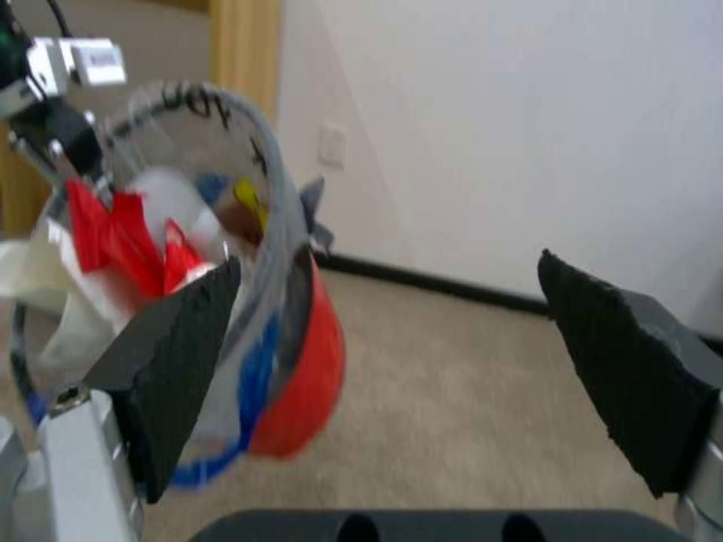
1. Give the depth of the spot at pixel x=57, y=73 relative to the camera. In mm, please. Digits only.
303
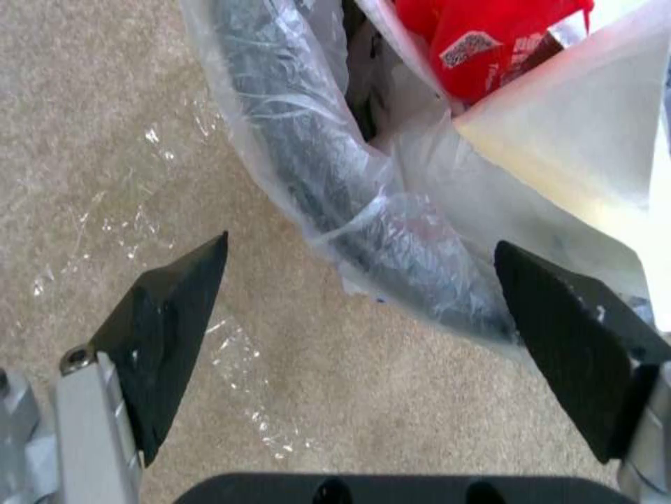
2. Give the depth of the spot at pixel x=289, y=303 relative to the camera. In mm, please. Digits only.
352
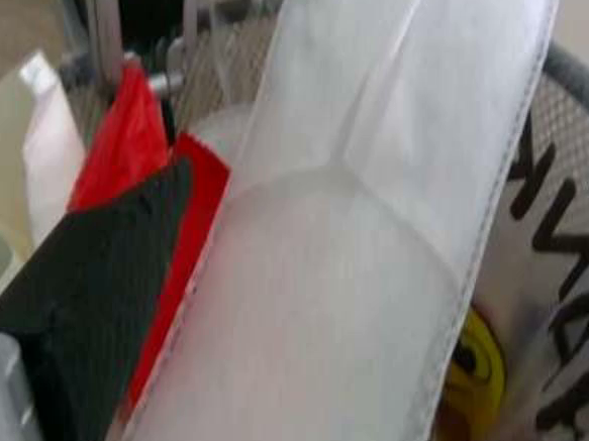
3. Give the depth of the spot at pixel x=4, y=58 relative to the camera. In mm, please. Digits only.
808
